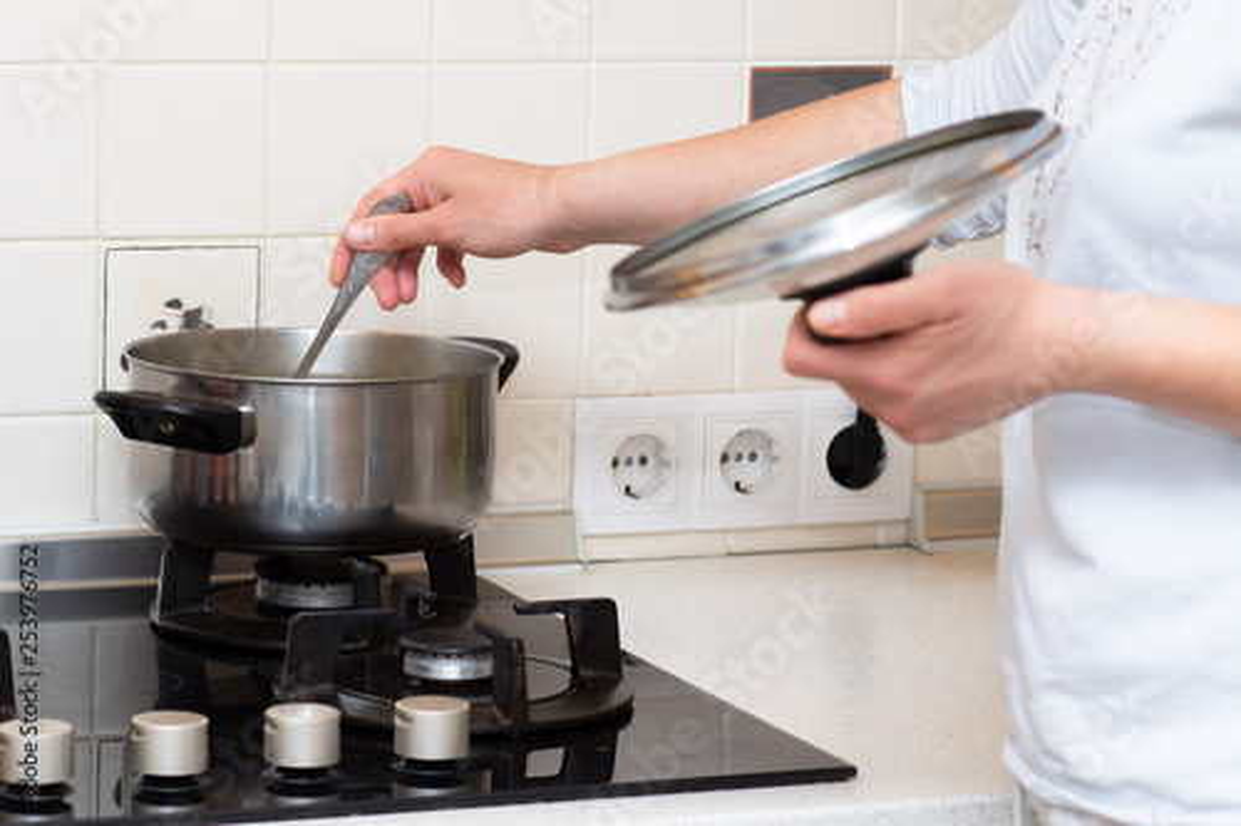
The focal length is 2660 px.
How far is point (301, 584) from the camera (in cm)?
176.6
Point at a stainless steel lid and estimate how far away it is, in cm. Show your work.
Position in the image: (835, 219)
Edges: (606, 303), (1058, 135)
Size in pixels = √((1058 - 606)² + (303 - 135)²) = 482 px
Real size ≈ 21.7 cm
Depth = focal length · real size / size in pixels = 2660 · 21.7 / 482 = 119.8 cm
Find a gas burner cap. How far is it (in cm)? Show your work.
Position in the image: (304, 584)
Edges: (256, 581), (351, 586)
Size in pixels = √((351 - 256)² + (586 - 581)²) = 95 px
Real size ≈ 6.3 cm
Depth = focal length · real size / size in pixels = 2660 · 6.3 / 95 = 176.4 cm
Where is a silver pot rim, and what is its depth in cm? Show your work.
Position in the image: (301, 333)
Edges: (122, 353), (505, 358)
Size in pixels = √((505 - 122)² + (358 - 353)²) = 383 px
Real size ≈ 25.2 cm
Depth = focal length · real size / size in pixels = 2660 · 25.2 / 383 = 175.0 cm
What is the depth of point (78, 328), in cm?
185.3
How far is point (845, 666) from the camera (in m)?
1.75
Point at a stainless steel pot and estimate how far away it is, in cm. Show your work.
Position in the image: (309, 440)
Edges: (125, 435), (492, 440)
Size in pixels = √((492 - 125)² + (440 - 435)²) = 367 px
Real size ≈ 23.1 cm
Depth = focal length · real size / size in pixels = 2660 · 23.1 / 367 = 167.4 cm
